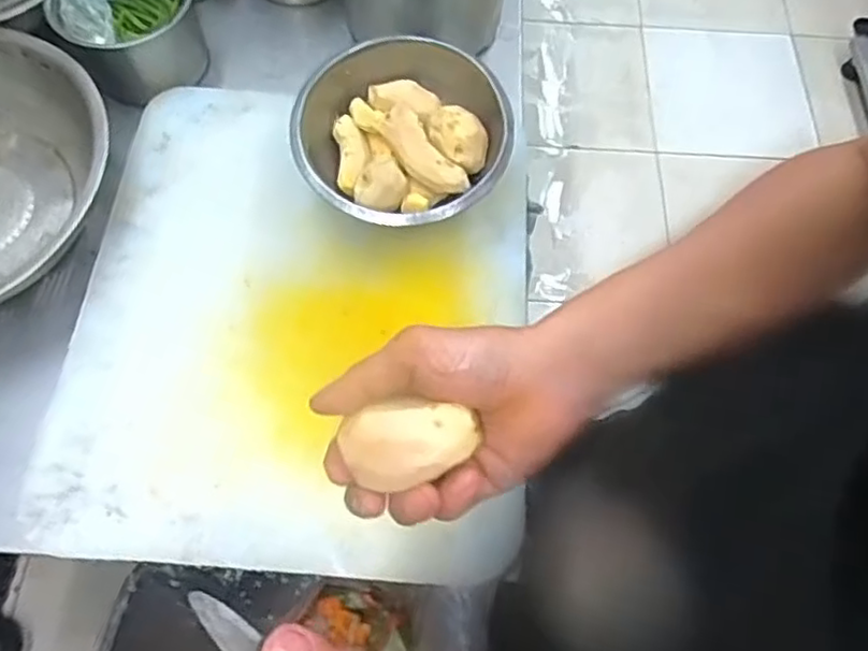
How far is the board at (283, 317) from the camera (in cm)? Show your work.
Edges: (21, 494), (523, 494)
Actual size ≈ 39.4 cm
Size in the image = 523 - 21 = 502 px
Focal length ≈ 700 px
Distance from the camera = focal length * actual size / size in the image = 700 * 39.4 / 502 = 54.9 cm
